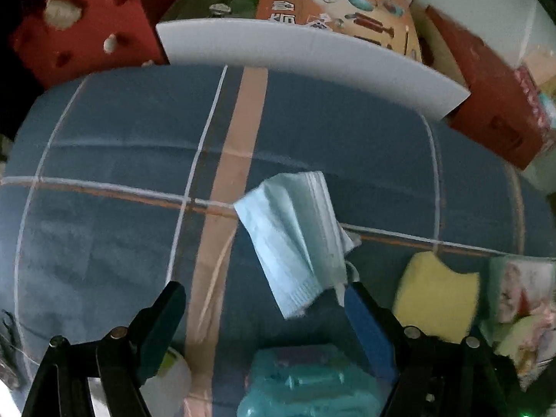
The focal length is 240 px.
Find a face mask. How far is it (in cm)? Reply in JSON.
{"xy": [295, 242], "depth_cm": 14.6}
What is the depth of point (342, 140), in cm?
19.5
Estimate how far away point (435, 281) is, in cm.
14.8
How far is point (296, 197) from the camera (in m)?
0.16
